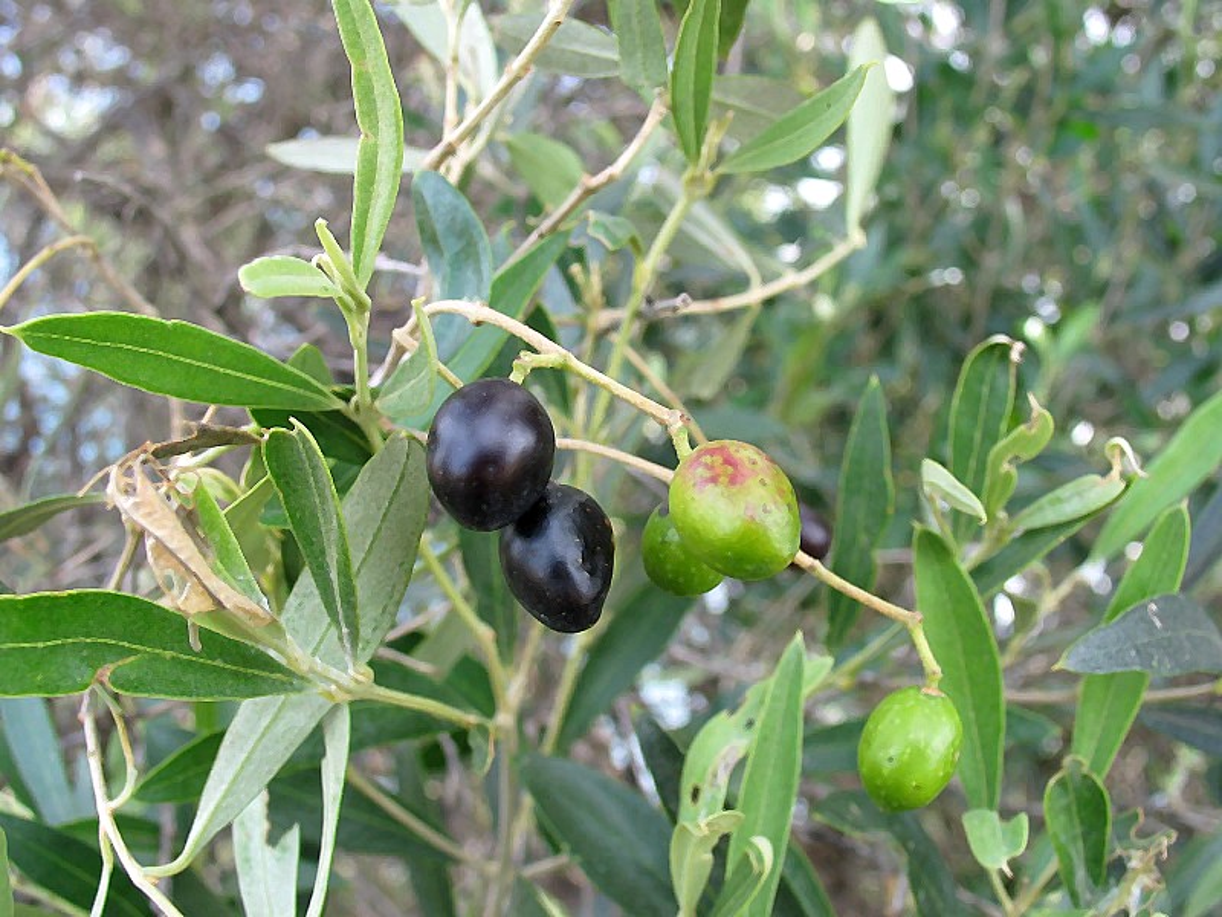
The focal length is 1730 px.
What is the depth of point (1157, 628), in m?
0.267
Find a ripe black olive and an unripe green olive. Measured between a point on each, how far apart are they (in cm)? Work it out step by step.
Ripe black olive: at (489, 453), depth ≈ 21.4 cm
Unripe green olive: at (735, 509), depth ≈ 21.9 cm
Offset in the image plane ≈ 3.2 cm
Depth offset = 21.9 - 21.4 = 0.5 cm
Total distance = √(offset in the image plane² + depth offset²) = √(3.2² + 0.5²) = 3.2 cm
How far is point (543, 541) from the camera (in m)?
0.228
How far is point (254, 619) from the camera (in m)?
0.213
